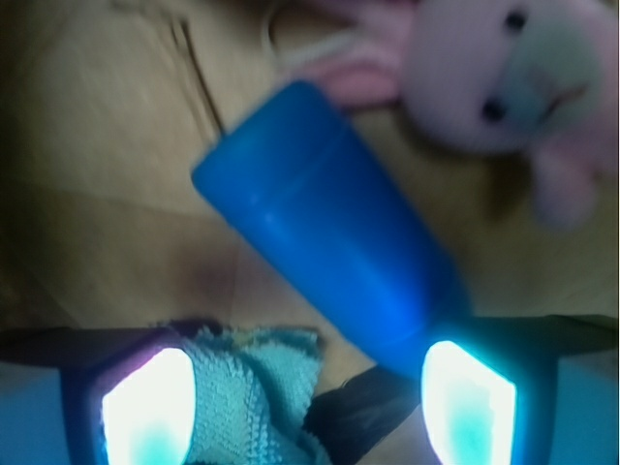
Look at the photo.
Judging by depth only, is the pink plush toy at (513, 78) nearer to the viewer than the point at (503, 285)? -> Yes.
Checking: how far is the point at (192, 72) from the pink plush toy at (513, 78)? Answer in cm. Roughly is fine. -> 7 centimeters or so.
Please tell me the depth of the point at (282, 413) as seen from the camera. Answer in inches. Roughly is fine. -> The point at (282, 413) sits about 4 inches away.
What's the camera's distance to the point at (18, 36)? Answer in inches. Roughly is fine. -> Somewhere near 3 inches.
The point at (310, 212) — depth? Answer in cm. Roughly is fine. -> Maybe 6 centimeters.
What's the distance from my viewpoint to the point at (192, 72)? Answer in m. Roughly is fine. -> 0.08 meters.
